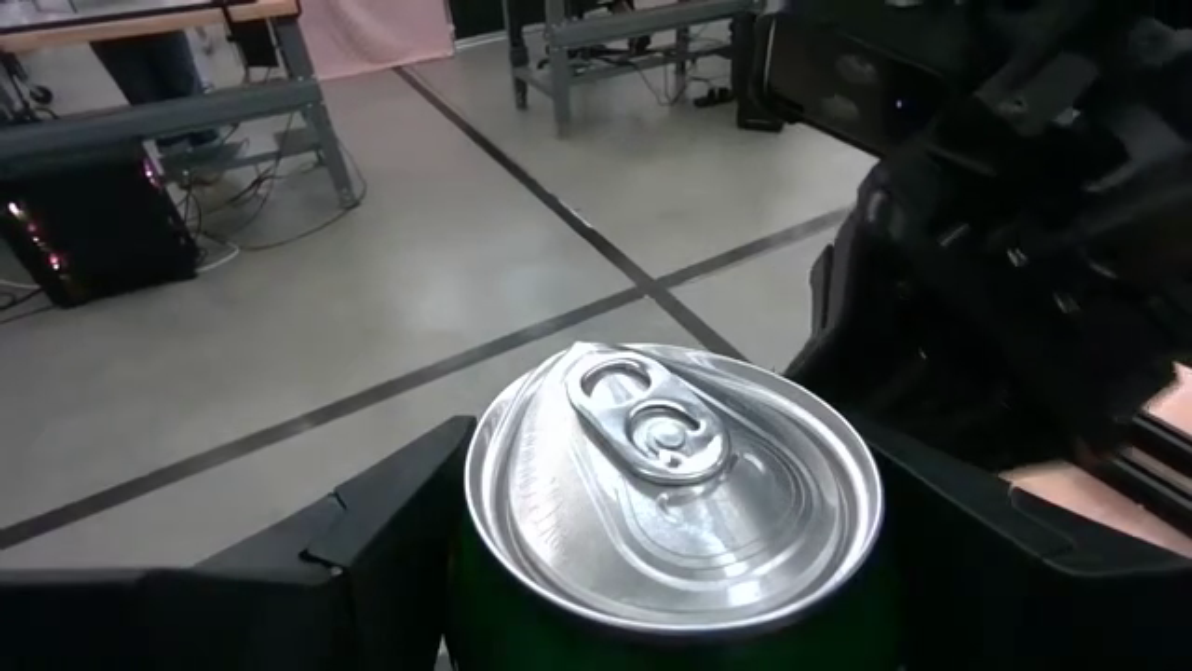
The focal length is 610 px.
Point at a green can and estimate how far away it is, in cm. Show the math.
Position in the image: (673, 483)
Opposite edges: (468, 506), (881, 506)
Span in pixels = 881 - 468 = 413 px
True span: about 5.4 cm
Depth = focal length * true span / span in pixels = 610 * 5.4 / 413 = 8.0 cm
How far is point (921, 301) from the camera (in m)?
0.111
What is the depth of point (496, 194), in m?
2.679
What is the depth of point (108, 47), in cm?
212.4
